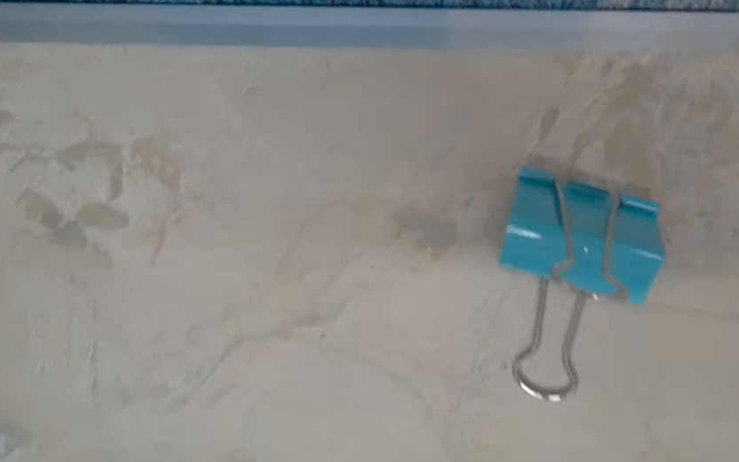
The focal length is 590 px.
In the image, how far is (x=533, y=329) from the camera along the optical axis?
206mm

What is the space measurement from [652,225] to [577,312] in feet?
0.13

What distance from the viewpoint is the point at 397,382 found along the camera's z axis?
8.26 inches

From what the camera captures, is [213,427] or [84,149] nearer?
[213,427]

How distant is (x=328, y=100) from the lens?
23.8cm

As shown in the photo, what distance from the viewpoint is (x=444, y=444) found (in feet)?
0.67

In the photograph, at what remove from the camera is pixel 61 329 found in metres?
0.23

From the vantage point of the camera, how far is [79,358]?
230 millimetres

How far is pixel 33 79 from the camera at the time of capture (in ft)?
0.85

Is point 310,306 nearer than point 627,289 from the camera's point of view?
No

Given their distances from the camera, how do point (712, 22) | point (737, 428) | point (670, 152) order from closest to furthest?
point (737, 428), point (670, 152), point (712, 22)

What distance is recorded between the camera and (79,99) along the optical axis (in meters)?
0.26

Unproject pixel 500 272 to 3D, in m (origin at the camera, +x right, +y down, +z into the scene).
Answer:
(0.048, 0.014, 0.212)

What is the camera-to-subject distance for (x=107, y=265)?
23.7 centimetres

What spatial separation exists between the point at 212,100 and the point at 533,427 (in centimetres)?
16.8

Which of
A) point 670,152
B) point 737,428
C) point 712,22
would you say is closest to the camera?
point 737,428

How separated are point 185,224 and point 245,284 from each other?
32 mm

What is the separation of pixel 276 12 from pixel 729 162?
0.19 meters

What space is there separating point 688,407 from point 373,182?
5.27 inches

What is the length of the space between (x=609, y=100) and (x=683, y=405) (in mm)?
107

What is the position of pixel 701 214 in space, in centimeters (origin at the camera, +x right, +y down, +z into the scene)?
(12.2, -0.6, 20.2)

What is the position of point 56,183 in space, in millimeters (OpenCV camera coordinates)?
(-117, -18, 248)

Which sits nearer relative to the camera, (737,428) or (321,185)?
(737,428)
